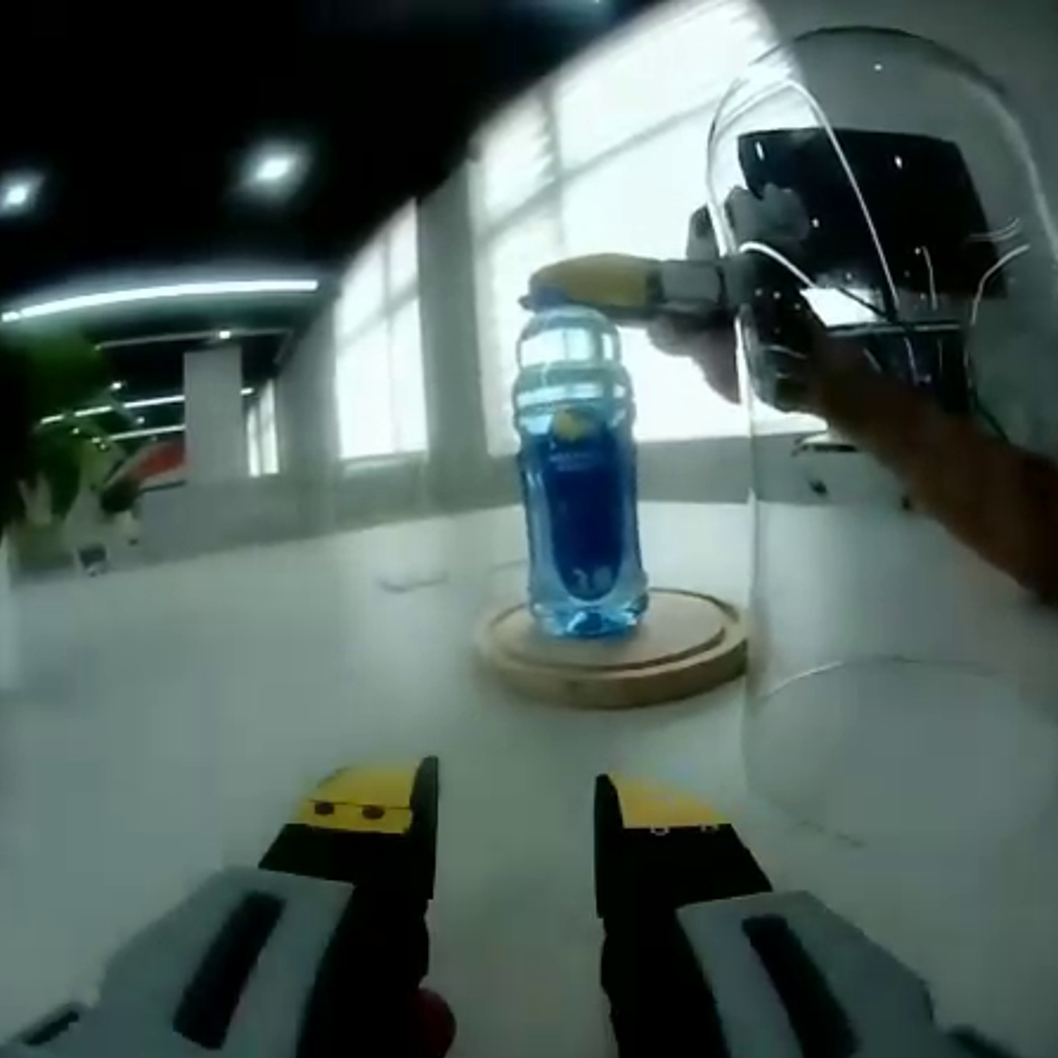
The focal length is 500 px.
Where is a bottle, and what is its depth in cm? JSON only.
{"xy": [573, 391], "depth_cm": 24.7}
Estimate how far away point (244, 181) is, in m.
2.068
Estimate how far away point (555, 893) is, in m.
0.122
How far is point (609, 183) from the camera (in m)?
1.585
